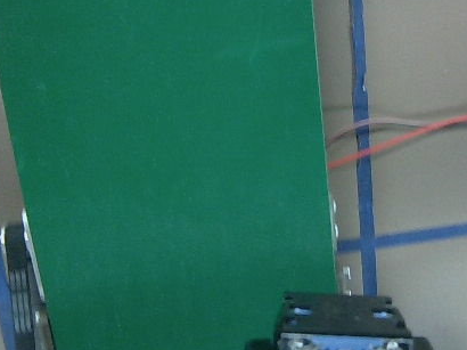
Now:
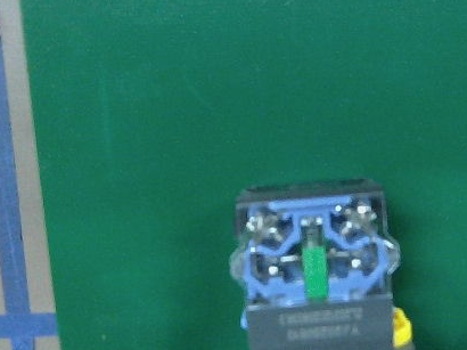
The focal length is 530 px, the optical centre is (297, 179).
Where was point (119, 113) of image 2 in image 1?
out of view
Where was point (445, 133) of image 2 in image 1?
out of view
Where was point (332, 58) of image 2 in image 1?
out of view
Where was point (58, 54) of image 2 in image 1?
out of view
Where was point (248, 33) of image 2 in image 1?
out of view
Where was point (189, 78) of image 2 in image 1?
out of view
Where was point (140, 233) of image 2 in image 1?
out of view
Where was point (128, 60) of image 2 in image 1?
out of view
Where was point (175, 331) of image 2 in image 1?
out of view
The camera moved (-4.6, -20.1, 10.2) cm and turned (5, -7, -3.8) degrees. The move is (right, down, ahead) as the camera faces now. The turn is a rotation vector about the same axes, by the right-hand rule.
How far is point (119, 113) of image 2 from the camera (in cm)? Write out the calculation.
In image 1: out of view, so can't triangulate
Depth by eye ~ 13.5 cm
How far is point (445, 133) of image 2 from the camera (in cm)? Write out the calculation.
In image 1: out of view, so can't triangulate
Depth by eye ~ 13.6 cm
